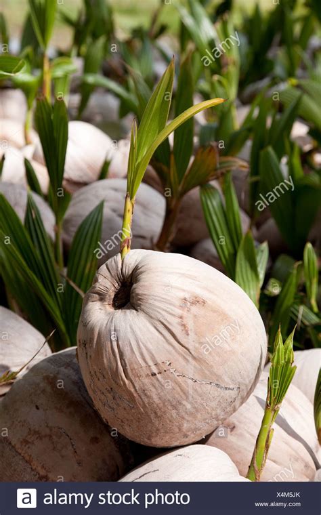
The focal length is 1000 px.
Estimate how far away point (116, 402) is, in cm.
111.1
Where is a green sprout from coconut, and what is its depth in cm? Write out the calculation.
Pixel: (152, 142)
Endpoints: (122, 259), (173, 59)
Apparent size = sqrt((173 - 122)**2 + (259 - 59)**2) = 206 px
True size ~ 23.9 cm
Depth = focal length * true size / apparent size = 1000 * 23.9 / 206 = 116.0 cm
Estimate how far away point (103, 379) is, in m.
1.108
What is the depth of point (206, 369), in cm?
110.4
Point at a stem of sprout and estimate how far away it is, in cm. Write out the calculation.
Pixel: (126, 225)
Endpoints: (122, 259), (129, 194)
Apparent size = sqrt((129 - 122)**2 + (259 - 194)**2) = 65 px
True size ~ 7.5 cm
Depth = focal length * true size / apparent size = 1000 * 7.5 / 65 = 115.4 cm
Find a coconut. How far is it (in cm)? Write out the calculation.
Pixel: (168, 347)
Endpoints: (130, 251), (204, 435)
Apparent size = sqrt((204 - 130)**2 + (435 - 251)**2) = 198 px
True size ~ 22.0 cm
Depth = focal length * true size / apparent size = 1000 * 22.0 / 198 = 111.1 cm
